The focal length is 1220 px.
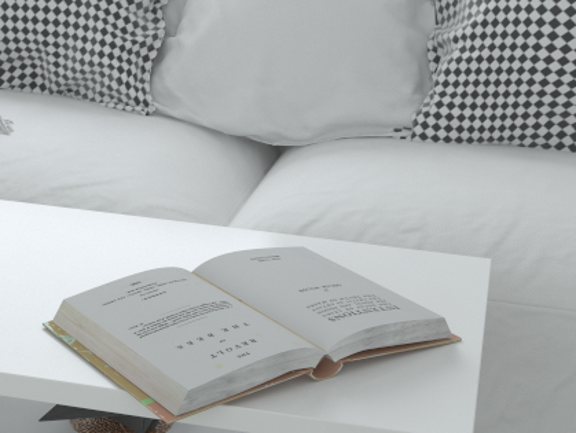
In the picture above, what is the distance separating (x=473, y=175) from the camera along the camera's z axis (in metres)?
1.93

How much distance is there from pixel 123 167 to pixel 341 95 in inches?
16.9

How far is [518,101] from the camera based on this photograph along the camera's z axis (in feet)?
6.79

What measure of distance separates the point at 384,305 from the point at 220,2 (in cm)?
113

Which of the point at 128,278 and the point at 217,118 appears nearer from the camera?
the point at 128,278

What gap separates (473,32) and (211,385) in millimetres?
1219

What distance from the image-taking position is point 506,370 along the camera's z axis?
5.68 ft

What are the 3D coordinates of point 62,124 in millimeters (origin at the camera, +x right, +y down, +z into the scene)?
(-383, -156, 2072)

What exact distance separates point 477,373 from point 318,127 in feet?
3.51

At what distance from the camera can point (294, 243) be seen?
4.72ft

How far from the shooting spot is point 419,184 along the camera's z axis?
1884 millimetres

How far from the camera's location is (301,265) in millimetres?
1274

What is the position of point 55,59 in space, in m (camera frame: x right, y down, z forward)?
(-0.43, -0.29, 2.27)

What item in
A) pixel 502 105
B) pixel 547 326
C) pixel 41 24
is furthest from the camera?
pixel 41 24

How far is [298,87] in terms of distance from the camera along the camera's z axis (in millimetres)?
2140

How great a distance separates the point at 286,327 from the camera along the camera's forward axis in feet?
3.75

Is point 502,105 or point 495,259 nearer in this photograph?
point 495,259

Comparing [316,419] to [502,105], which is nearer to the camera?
[316,419]

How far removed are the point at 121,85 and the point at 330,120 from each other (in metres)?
0.38

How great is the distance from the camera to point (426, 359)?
116cm

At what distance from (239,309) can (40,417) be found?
28 cm

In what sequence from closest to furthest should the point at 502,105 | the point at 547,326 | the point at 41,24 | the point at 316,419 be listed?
the point at 316,419 → the point at 547,326 → the point at 502,105 → the point at 41,24

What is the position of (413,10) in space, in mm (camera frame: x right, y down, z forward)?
(222, -365, 2197)
